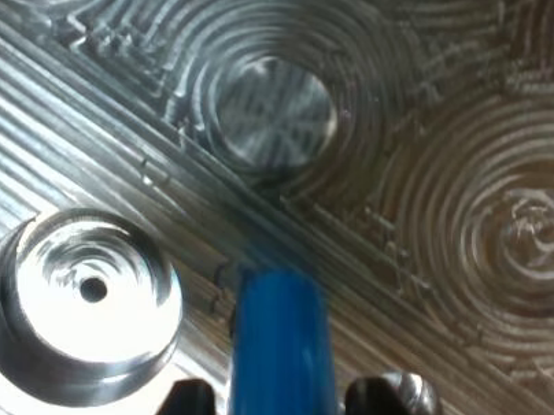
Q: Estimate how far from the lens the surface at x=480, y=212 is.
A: The surface at x=480, y=212 sits about 0.169 metres away.
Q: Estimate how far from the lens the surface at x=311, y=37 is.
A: The surface at x=311, y=37 sits about 0.163 metres away.
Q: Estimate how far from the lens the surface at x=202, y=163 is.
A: The surface at x=202, y=163 sits about 0.165 metres away.
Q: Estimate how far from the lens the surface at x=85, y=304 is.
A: The surface at x=85, y=304 sits about 0.171 metres away.
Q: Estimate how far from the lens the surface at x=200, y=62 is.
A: The surface at x=200, y=62 sits about 0.163 metres away.
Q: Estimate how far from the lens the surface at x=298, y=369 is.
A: The surface at x=298, y=369 sits about 0.120 metres away.
